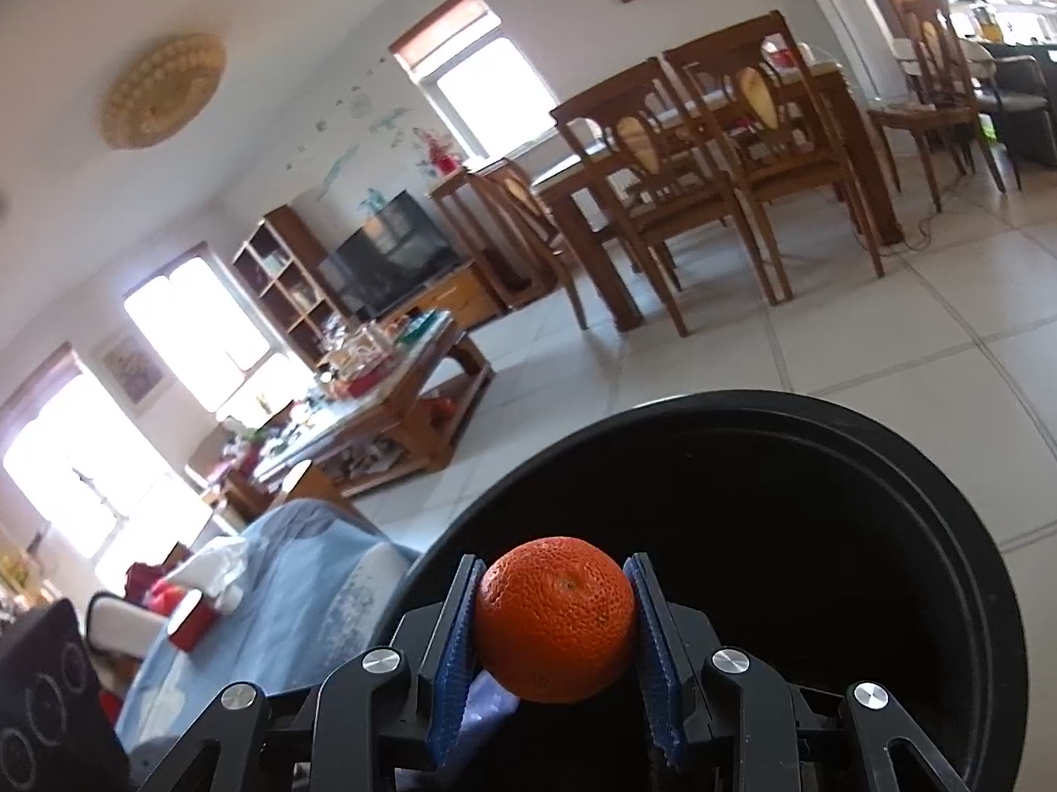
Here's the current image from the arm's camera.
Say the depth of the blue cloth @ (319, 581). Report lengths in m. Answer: 0.365 m
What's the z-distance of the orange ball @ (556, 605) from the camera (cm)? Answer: 10.5 cm
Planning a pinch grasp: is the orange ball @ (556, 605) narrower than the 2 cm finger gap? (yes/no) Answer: no
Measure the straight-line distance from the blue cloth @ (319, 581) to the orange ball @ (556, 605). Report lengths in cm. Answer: 33.1 cm
